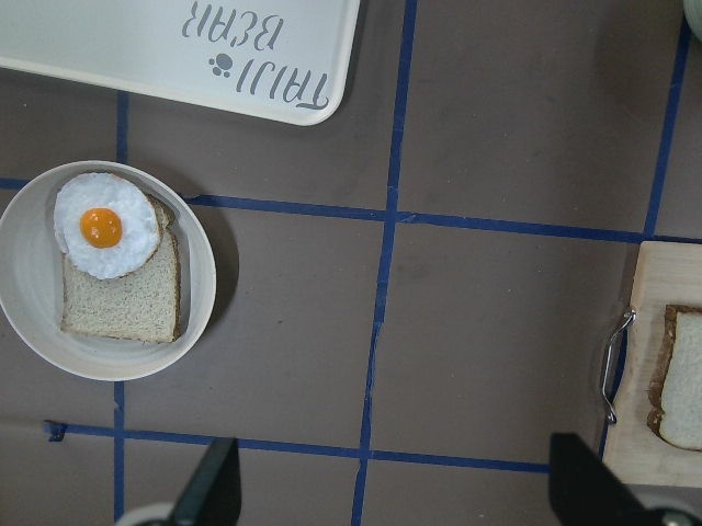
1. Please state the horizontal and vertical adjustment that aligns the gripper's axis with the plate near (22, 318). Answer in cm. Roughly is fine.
Move the gripper 32 cm to the left and 3 cm down.
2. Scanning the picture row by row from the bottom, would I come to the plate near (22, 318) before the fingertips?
No.
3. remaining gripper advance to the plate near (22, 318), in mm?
The plate near (22, 318) is 302 mm ahead.
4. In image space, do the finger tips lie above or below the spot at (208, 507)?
The finger tips appear above the spot at (208, 507) in the shot.
